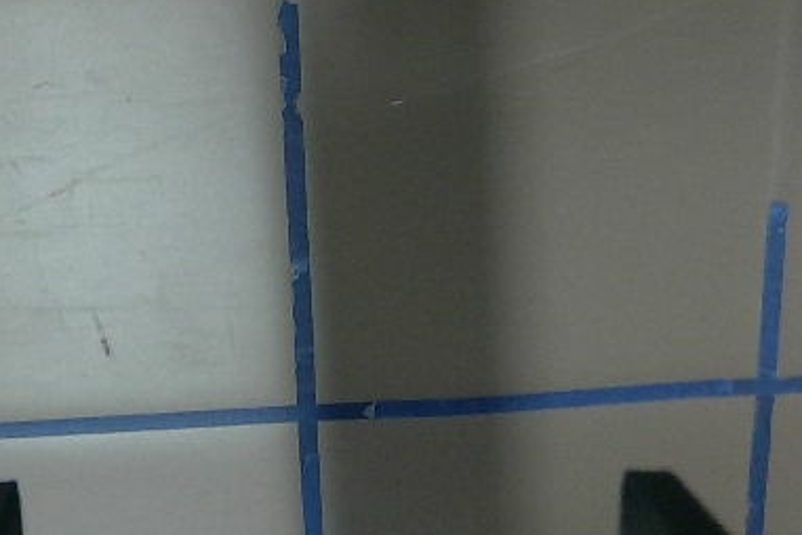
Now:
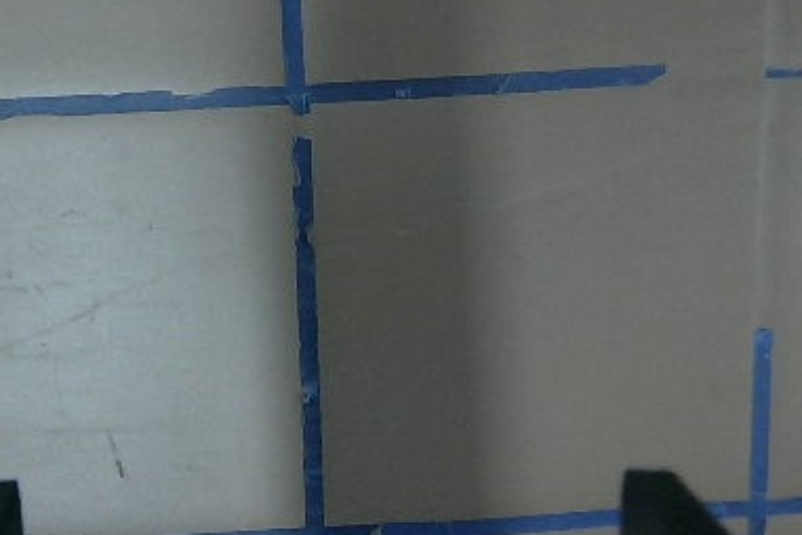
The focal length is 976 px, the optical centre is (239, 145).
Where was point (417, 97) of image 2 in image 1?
out of view
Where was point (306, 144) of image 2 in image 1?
[292, 8]
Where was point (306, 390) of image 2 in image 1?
[295, 267]
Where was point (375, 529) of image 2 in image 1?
[369, 407]
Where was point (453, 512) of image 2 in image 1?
[447, 390]
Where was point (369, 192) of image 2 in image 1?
[360, 60]
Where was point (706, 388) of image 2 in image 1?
[714, 264]
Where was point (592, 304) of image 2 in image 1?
[596, 176]
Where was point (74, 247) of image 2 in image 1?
[50, 121]
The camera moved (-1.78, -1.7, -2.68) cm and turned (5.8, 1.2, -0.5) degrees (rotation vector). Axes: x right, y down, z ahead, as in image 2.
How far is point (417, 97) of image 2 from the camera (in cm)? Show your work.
In image 1: out of view, so can't triangulate
Depth ≈ 49.2 cm
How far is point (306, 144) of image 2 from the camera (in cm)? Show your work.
In image 1: (292, 8)
Lens distortion: small
Without the rotation = (292, 8) rotated by (-5.8, -1.2, 0.5) degrees = (272, 108)
Parallax in y = 108 - 144 = -36 px
Pixels from centre = 108 - 145 = -37 px
Depth = (focal length * move down - pixels from centre * move ahead) / parallax = (976 * (-1.7) - (-37) * (-2.68)) / (-36) = (-1659.2 - 99.16) / (-36) = -1758.36 / (-36) = 48.8 cm
